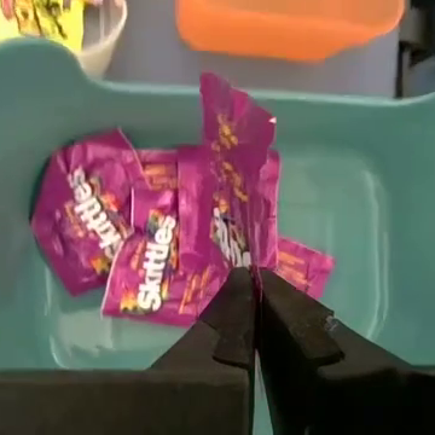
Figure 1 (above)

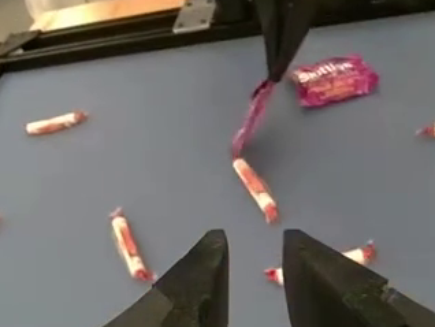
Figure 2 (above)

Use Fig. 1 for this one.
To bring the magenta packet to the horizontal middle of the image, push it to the right.
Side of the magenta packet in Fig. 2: right.
